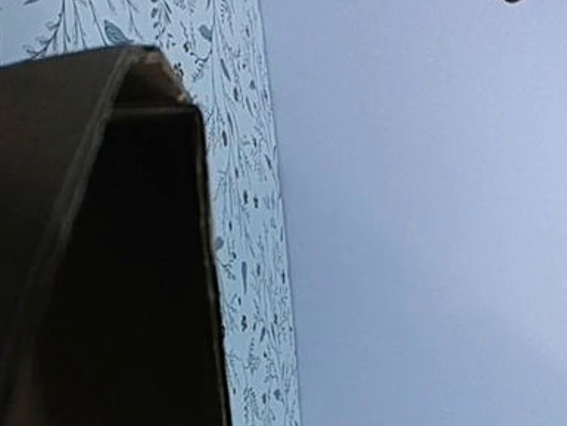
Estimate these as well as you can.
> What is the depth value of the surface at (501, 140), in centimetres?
62.8 centimetres
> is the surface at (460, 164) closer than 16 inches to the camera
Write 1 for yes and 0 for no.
0
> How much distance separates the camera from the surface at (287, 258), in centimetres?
68.9 centimetres
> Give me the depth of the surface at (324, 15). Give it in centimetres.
66.1 centimetres
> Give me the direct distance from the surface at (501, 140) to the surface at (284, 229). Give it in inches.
12.6 inches
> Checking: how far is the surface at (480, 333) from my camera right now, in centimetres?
64.8 centimetres
